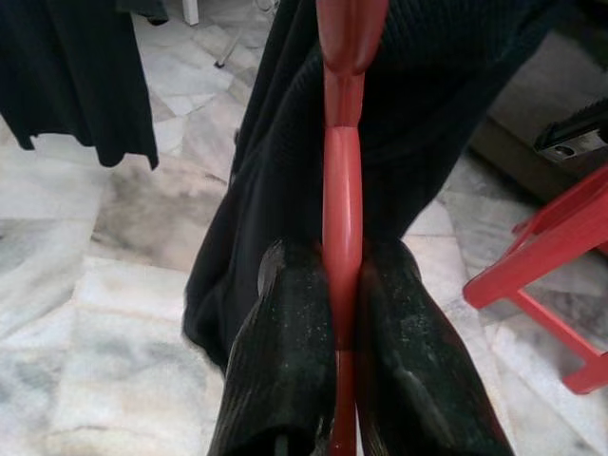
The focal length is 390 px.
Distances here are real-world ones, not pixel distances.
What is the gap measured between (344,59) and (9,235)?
3.427 ft

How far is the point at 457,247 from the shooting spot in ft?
3.408

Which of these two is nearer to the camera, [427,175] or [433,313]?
[433,313]

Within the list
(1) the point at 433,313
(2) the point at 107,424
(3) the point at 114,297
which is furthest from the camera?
(3) the point at 114,297

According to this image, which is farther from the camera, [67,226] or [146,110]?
[67,226]

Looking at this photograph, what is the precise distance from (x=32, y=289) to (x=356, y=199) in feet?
3.098

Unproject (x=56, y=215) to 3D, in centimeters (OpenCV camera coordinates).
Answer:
(-59.5, -2.6, 90.5)

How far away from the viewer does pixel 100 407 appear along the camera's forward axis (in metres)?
0.711

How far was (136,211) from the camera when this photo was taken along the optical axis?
940 millimetres

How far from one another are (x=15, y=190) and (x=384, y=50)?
1.108 meters

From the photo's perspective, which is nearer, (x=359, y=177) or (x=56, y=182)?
(x=359, y=177)

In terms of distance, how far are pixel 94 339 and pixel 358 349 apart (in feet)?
2.796

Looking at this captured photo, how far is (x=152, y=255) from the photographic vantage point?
0.887 m

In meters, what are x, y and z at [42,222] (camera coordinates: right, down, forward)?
(-0.619, -0.008, 0.890)

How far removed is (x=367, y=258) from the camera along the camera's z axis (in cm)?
8.4

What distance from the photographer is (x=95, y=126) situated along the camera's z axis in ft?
2.456

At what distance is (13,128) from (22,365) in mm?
482

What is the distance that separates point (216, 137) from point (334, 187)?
1.083m

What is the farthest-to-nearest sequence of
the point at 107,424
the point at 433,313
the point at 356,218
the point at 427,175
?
the point at 107,424 > the point at 427,175 > the point at 356,218 > the point at 433,313

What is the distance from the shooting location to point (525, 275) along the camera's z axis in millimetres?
822

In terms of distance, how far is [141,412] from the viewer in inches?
28.27

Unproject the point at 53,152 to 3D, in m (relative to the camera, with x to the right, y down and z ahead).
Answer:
(-0.662, -0.192, 0.995)

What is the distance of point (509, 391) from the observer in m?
0.868
